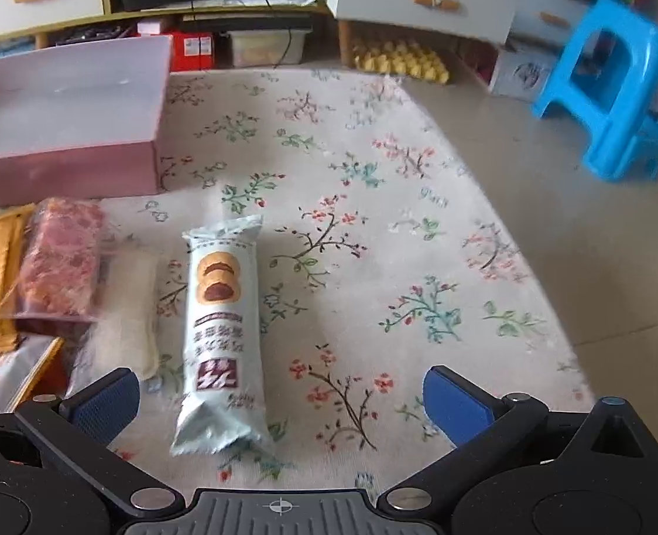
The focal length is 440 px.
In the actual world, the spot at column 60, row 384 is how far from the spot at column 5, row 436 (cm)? 12.2 cm
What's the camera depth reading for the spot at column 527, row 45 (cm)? Around 102.9 cm.
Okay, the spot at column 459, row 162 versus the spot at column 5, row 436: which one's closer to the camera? The nearer one is the spot at column 5, row 436.
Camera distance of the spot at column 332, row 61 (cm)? Estimated at 103.6 cm.
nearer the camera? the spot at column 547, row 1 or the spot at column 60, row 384 The closer one is the spot at column 60, row 384.
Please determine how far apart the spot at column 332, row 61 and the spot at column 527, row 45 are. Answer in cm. Close to 56.4 cm.
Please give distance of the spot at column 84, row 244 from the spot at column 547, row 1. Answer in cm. Looks like 126.4 cm.
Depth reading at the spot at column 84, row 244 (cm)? Close to 20.2 cm.
